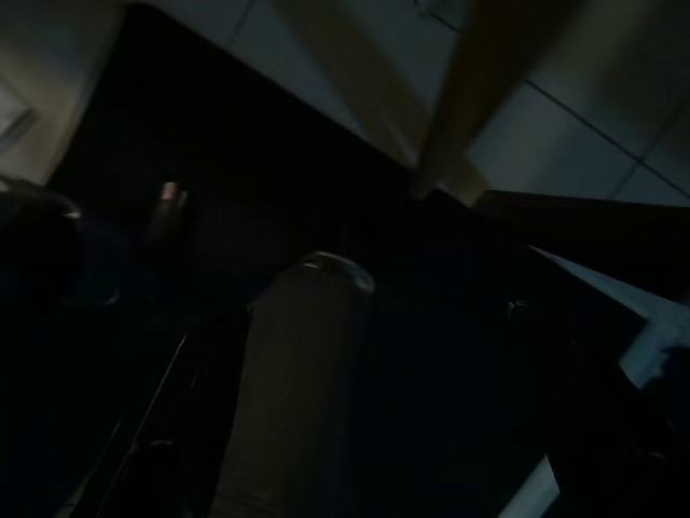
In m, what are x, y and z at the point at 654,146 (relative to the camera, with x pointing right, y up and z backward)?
(0.412, 0.142, -0.583)

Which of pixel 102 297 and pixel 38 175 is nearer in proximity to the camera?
pixel 102 297

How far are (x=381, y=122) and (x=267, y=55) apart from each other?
0.17 metres

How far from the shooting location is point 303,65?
0.58 metres

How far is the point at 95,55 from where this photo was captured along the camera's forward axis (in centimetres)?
57.9

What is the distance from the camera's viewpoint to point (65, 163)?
0.60m

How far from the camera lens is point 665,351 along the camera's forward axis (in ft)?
2.03

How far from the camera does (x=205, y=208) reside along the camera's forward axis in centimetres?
60.0

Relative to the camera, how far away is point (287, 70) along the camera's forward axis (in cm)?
58.0

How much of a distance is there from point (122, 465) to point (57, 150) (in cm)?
66.2

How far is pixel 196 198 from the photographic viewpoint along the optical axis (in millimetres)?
598

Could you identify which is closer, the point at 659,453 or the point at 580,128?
the point at 659,453

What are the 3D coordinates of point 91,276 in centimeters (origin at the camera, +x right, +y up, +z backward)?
(-23.7, -2.2, -40.6)

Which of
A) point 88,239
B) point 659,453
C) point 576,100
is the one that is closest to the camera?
point 659,453

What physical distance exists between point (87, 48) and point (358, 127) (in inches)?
14.67

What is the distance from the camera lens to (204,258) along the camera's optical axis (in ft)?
1.99

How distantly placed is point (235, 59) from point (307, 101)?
0.11 meters

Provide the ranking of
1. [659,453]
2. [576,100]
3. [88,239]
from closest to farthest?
[659,453] < [88,239] < [576,100]

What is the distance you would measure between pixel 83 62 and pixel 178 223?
0.24 metres

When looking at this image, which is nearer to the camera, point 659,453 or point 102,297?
point 659,453

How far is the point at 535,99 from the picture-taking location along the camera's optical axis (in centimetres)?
57.2

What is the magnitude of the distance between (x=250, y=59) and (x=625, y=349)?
2.161 feet

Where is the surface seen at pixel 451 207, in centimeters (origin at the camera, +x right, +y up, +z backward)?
(14.4, 6.2, -59.7)
